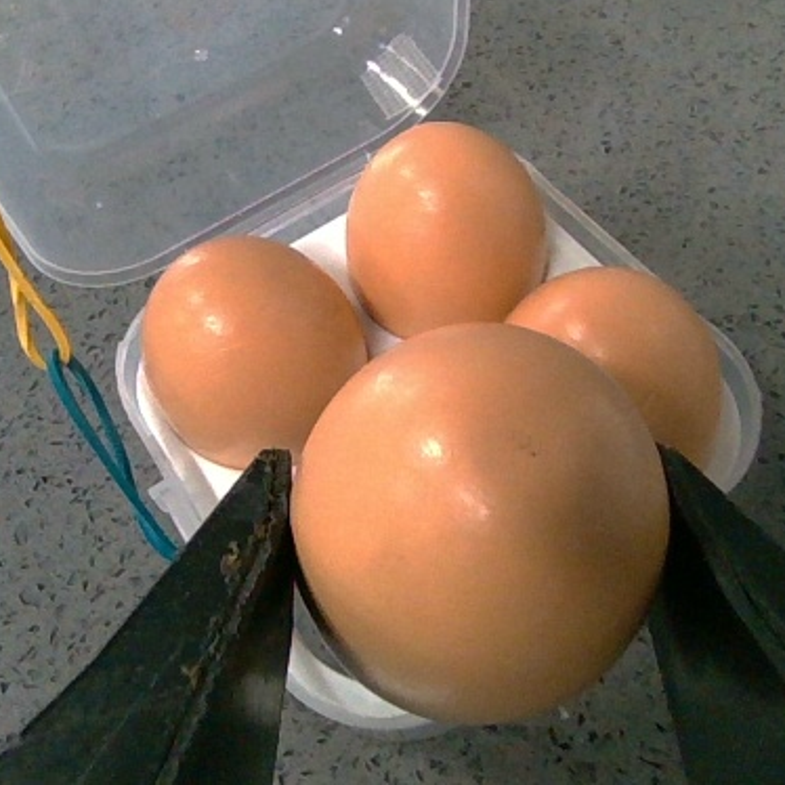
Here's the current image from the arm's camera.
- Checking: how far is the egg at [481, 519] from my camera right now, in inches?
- 3.0 in
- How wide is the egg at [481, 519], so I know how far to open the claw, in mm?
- 39 mm
